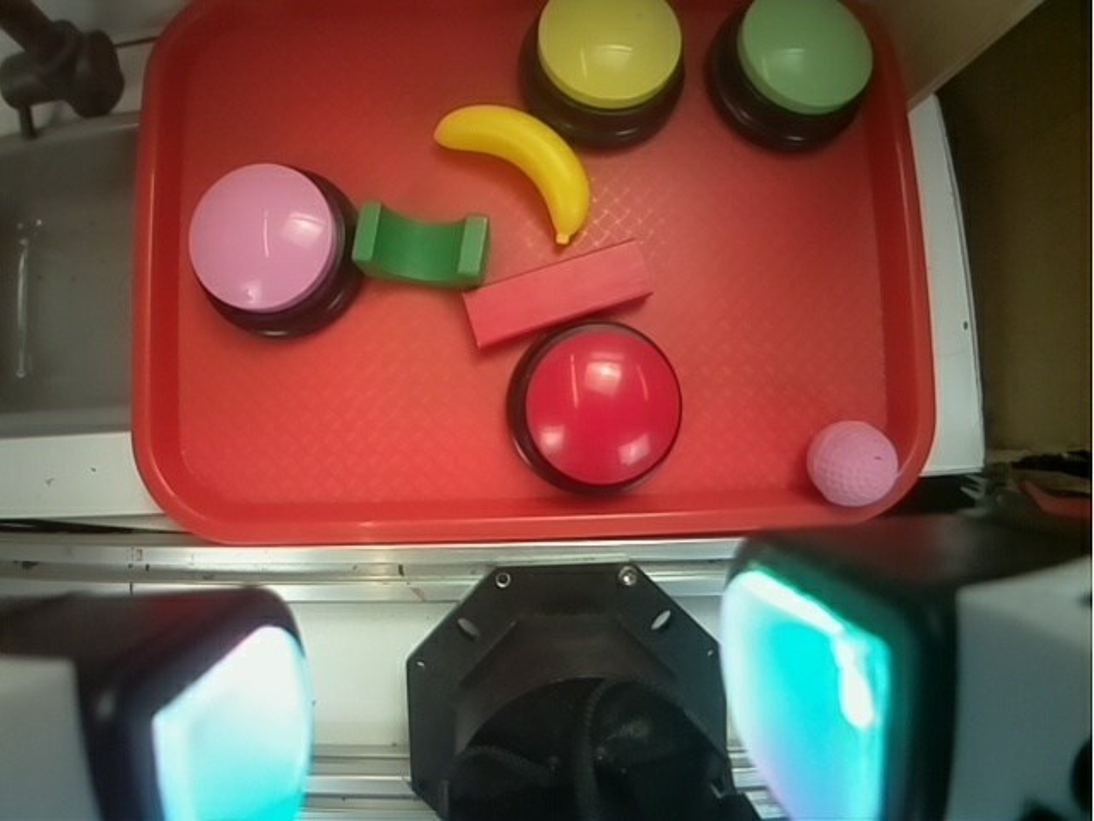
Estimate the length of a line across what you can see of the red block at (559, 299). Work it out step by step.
Real size ≈ 2.8 cm
Opposite edges: (549, 266), (566, 320)
Size in pixels = √((566 − 549)² + (320 − 266)²) = 57 px
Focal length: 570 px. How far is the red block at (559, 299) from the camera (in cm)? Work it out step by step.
Distance = focal length × real size ÷ size in pixels = 570 × 2.8 ÷ 57 = 28.0 cm
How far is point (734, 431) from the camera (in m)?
0.28
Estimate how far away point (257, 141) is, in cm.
29.1
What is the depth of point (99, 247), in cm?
29.9
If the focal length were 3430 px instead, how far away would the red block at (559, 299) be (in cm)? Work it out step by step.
Distance = focal length × real size ÷ size in pixels = 3430 × 2.8 ÷ 57 = 168.5 cm
